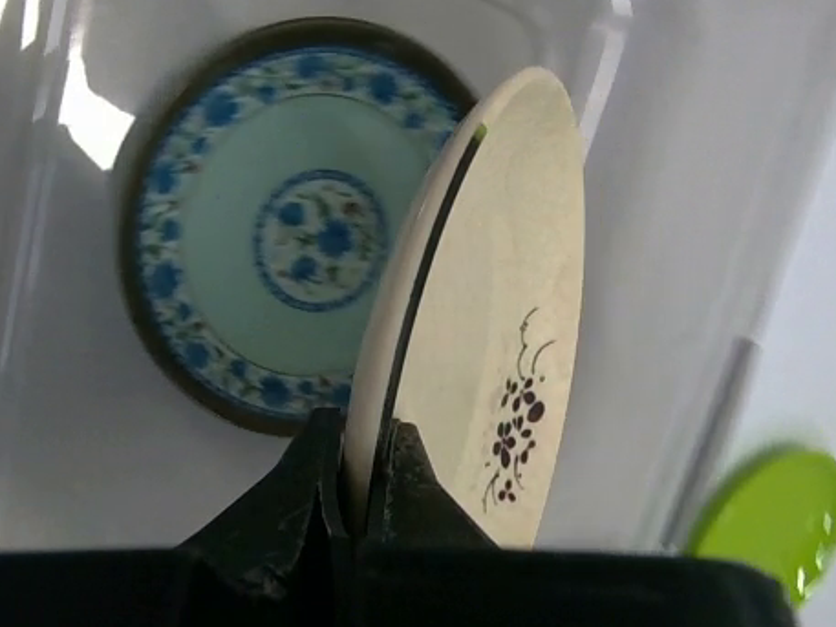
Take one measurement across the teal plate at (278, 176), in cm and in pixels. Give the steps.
Physical span ≈ 14.4 cm
Edge pixels: (195, 398), (354, 20)
Span in pixels = sqrt((354 - 195)^2 + (398 - 20)^2) = 410 px
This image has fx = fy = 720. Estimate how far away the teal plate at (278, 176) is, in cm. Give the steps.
Depth = focal length * physical span / span in pixels = 720 * 14.4 / 410 = 25.3 cm
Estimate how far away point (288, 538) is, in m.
0.083
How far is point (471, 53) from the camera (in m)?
0.281
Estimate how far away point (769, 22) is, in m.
0.349
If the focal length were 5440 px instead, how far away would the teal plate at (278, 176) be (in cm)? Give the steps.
Depth = focal length * physical span / span in pixels = 5440 * 14.4 / 410 = 191.1 cm
